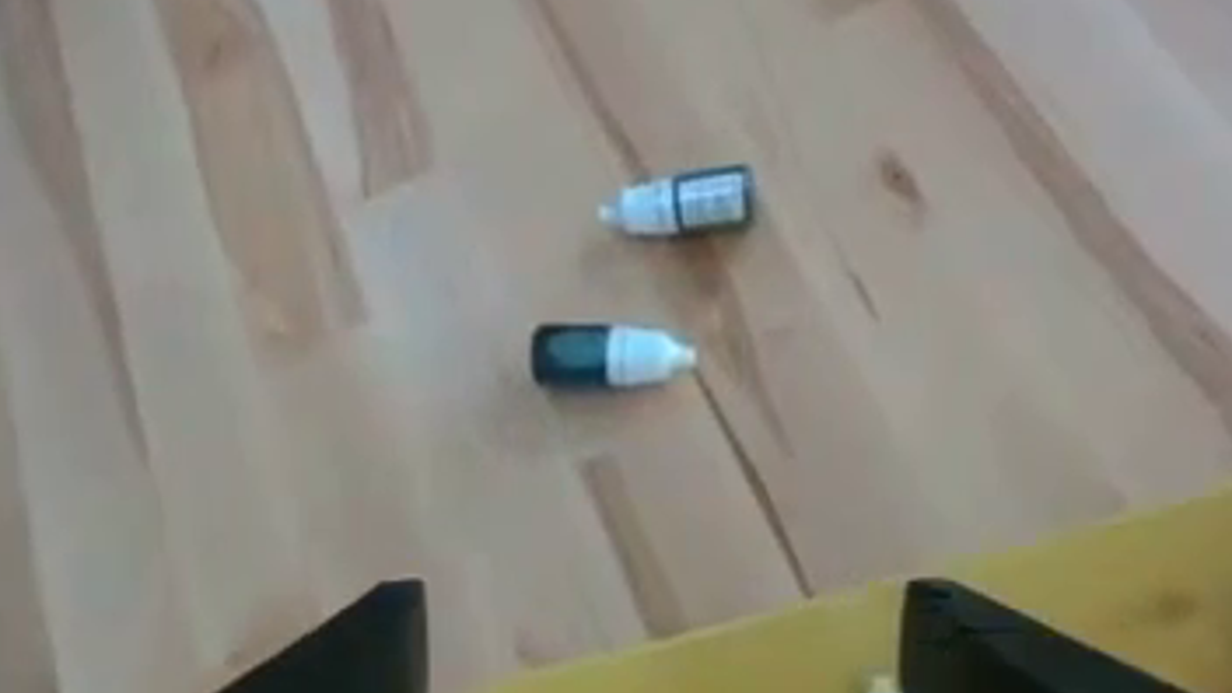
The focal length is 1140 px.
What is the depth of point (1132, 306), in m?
0.322
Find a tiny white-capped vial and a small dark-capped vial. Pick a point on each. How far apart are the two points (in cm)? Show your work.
Tiny white-capped vial: pixel (694, 204), depth: about 35.0 cm
Small dark-capped vial: pixel (593, 355), depth: about 33.8 cm
Difference across the image: about 5.7 cm
Depth difference = 35.0 - 33.8 = 1.2 cm
Distance = sqrt(difference across the image^2 + depth difference^2) = sqrt(5.7^2 + 1.2^2) = 5.8 cm
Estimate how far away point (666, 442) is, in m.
0.340
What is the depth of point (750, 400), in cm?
33.8
